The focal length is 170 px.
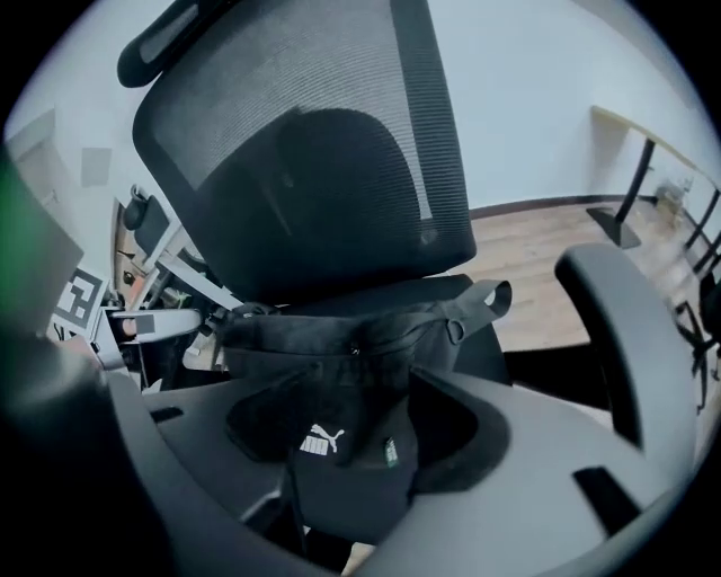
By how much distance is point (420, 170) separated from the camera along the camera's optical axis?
6.35 inches

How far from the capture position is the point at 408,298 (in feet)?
0.972

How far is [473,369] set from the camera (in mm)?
216

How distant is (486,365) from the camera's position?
214 mm

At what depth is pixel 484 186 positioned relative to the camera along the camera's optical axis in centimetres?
72.2

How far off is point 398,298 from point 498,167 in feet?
3.068

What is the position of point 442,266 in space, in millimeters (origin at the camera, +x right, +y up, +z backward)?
(140, 34, -284)

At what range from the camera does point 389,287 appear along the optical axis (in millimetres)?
314

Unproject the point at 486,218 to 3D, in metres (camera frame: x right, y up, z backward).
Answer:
(0.759, 0.416, -0.873)

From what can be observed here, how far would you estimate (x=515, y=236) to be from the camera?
757mm

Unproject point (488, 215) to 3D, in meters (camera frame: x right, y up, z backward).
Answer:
(0.771, 0.429, -0.863)

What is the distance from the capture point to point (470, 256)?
259mm

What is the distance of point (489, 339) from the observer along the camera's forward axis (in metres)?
0.233
